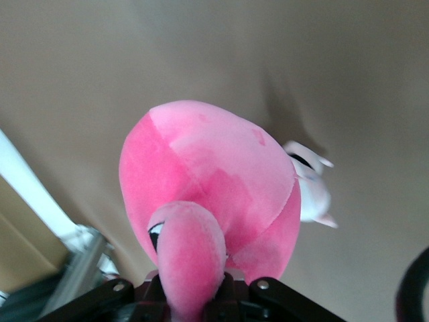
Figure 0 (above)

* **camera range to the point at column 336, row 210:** 66 cm
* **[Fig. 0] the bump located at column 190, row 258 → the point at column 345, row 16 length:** 54 cm
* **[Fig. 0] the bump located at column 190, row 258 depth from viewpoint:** 10 cm
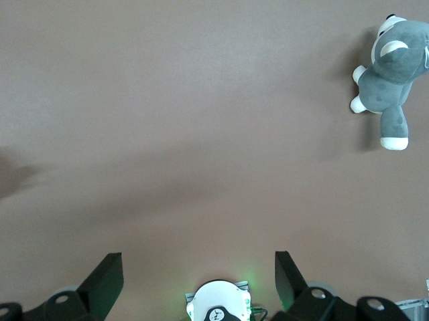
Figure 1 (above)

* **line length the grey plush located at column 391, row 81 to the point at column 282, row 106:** 23 cm
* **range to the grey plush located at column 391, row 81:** 53 cm
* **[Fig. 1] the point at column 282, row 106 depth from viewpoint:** 63 cm
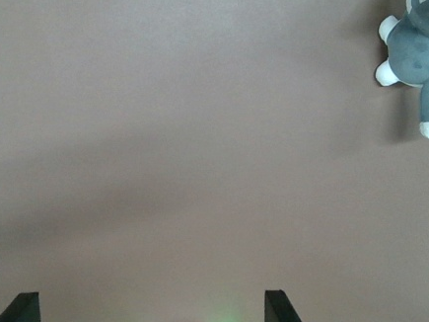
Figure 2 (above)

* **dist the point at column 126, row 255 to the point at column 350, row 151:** 44 cm
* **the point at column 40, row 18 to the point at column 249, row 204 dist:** 46 cm
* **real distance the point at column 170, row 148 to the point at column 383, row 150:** 37 cm
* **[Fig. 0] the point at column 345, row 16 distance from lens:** 47 cm
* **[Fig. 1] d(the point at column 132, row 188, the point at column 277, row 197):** 37 cm
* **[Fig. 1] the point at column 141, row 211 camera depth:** 67 cm
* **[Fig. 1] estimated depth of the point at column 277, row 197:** 68 cm
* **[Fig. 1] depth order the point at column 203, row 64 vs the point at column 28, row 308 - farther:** The point at column 28, row 308
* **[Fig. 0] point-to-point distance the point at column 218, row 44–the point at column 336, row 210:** 49 cm
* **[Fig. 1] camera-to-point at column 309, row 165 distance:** 67 cm
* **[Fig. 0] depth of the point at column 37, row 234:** 57 cm
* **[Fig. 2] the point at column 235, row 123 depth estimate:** 65 cm
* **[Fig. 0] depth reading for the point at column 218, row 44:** 48 cm
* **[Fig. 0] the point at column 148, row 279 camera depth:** 12 cm
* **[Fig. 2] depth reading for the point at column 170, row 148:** 64 cm
